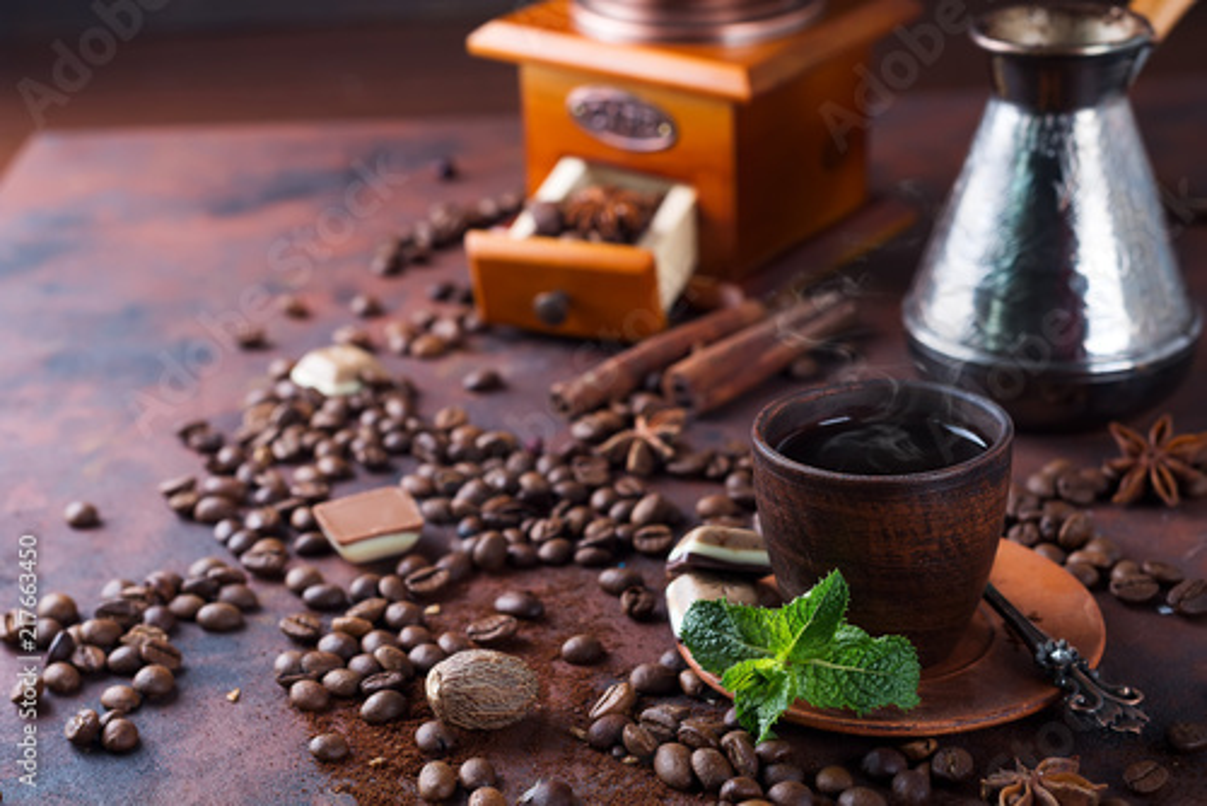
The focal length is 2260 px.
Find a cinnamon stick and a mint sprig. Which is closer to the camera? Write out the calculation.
Cinnamon stick: pixel (650, 358), depth ~ 74.4 cm
Mint sprig: pixel (800, 657), depth ~ 53.0 cm
Compare the depths: 53.0 < 74.4
Closer: mint sprig
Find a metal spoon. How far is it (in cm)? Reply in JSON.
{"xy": [1075, 676], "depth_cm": 53.9}
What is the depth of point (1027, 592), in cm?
58.2
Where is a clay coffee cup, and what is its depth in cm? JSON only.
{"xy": [887, 500], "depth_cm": 52.4}
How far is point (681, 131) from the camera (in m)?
0.772
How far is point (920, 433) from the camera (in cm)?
56.2
